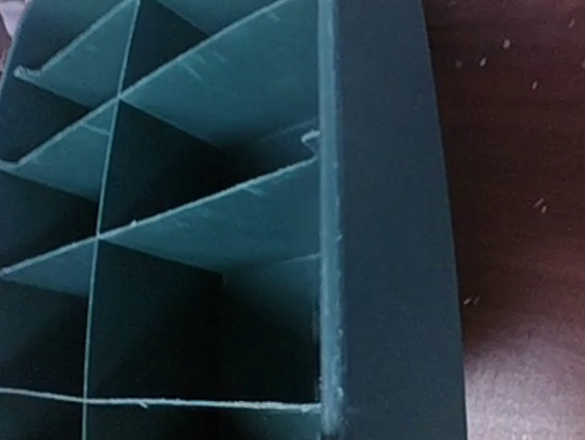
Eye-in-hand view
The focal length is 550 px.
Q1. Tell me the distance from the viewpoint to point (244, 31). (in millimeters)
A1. 177 millimeters.

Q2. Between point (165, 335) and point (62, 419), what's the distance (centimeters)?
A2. 9 centimeters.

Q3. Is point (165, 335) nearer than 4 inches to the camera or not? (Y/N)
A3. N.

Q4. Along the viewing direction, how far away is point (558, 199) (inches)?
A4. 9 inches.

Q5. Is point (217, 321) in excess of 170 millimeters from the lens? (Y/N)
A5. Y.

